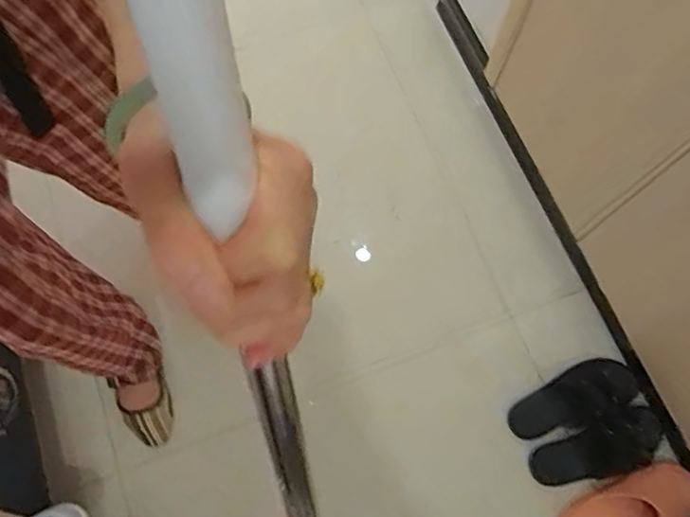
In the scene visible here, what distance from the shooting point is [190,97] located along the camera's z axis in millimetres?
178

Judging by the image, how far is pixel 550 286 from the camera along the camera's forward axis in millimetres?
1100

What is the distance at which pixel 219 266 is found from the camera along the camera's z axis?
0.661 feet

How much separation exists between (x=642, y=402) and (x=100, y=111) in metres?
1.03

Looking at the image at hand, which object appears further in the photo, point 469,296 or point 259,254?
point 469,296

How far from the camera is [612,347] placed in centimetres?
105.8

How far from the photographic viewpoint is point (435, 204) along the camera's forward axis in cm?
116.0

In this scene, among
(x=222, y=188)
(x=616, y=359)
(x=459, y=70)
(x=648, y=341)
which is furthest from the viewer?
(x=459, y=70)

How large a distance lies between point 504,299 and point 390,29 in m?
0.70

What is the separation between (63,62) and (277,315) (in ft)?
1.79

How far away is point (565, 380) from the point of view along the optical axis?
1039 millimetres

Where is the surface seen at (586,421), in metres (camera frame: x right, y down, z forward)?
(0.433, 0.294, 1.002)

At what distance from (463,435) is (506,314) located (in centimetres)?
25.3

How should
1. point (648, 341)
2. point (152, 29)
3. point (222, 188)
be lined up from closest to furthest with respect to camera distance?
point (152, 29)
point (222, 188)
point (648, 341)

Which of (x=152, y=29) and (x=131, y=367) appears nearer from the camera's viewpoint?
(x=152, y=29)

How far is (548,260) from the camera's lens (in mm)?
1117

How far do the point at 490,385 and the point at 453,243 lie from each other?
29.0 centimetres

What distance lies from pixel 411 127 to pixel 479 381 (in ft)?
1.80

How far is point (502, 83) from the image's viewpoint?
3.602 feet

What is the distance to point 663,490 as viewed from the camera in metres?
0.95

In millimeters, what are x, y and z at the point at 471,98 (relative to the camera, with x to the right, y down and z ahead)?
(285, -359, 1255)

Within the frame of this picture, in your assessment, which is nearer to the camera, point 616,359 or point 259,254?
point 259,254

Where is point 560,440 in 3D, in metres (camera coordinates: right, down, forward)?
(0.390, 0.330, 1.010)
